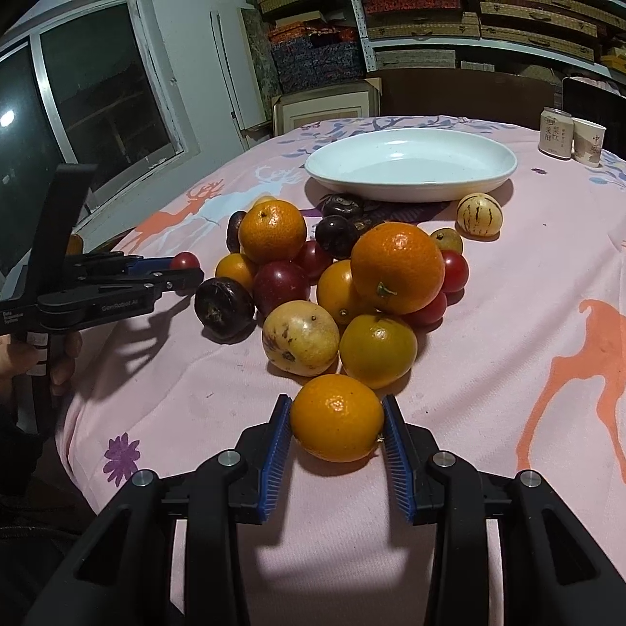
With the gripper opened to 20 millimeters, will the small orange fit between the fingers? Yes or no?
no

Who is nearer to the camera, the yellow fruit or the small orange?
The closer one is the small orange.

